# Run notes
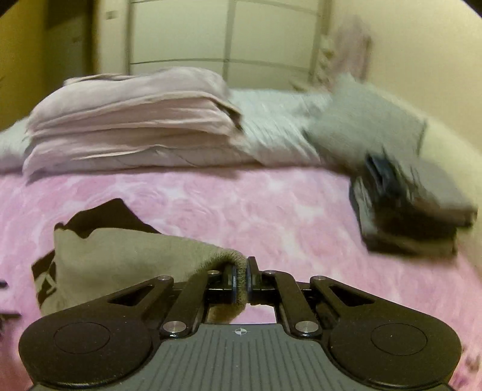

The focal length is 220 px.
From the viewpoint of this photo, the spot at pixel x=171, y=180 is 53.8 centimetres away.
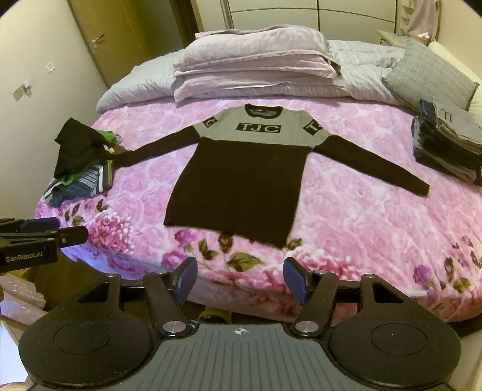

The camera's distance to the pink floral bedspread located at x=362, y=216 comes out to 51.4 centimetres.
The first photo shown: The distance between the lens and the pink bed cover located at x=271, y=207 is 48.0 centimetres.
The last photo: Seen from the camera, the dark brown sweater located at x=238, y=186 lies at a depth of 63.7 centimetres.
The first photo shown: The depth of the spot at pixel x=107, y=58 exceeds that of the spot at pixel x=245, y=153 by 91.6 centimetres.
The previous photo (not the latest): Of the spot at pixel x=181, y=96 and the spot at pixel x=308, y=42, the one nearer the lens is the spot at pixel x=181, y=96.
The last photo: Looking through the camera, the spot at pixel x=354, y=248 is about 47.0 centimetres away.
